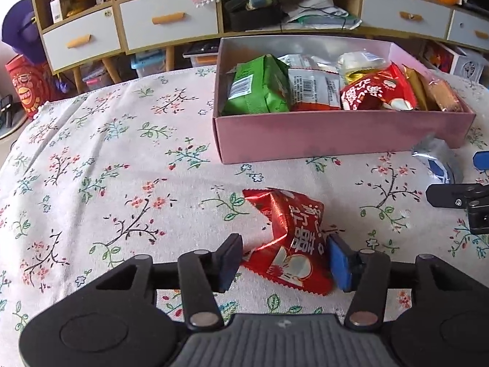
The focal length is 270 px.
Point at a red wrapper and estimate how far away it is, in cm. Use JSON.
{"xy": [294, 260], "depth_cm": 13.1}
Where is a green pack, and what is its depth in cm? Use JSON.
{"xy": [260, 88], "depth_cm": 20.6}
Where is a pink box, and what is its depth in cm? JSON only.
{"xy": [284, 135], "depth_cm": 20.5}
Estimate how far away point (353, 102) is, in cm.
21.4
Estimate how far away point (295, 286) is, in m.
0.134
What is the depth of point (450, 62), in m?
1.100
